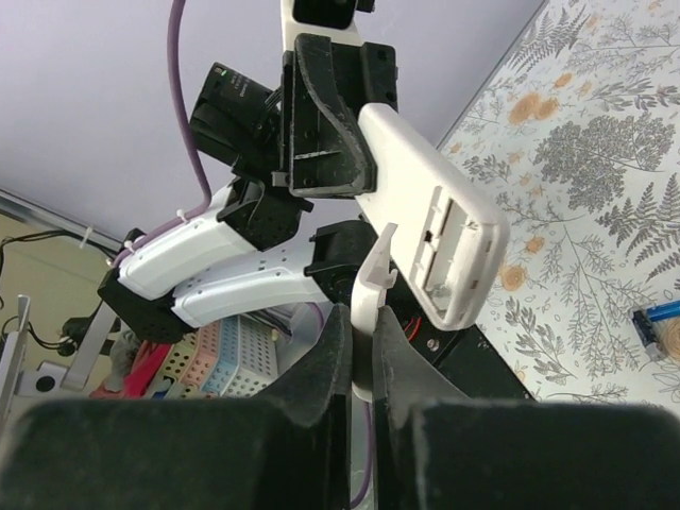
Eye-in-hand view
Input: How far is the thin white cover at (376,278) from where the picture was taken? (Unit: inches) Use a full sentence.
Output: The z-distance from the camera to the thin white cover at (376,278) is 5.0 inches.
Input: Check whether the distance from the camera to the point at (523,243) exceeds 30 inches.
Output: No.
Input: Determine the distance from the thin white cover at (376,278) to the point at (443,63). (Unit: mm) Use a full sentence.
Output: Taking depth into account, the thin white cover at (376,278) and the point at (443,63) are 702 millimetres apart.
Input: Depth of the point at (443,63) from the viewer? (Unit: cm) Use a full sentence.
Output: From where the picture was taken, the point at (443,63) is about 73.5 centimetres away.
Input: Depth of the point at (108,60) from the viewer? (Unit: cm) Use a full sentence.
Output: The point at (108,60) is at a depth of 64.6 centimetres.
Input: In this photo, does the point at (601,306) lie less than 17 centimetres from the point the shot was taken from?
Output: No.
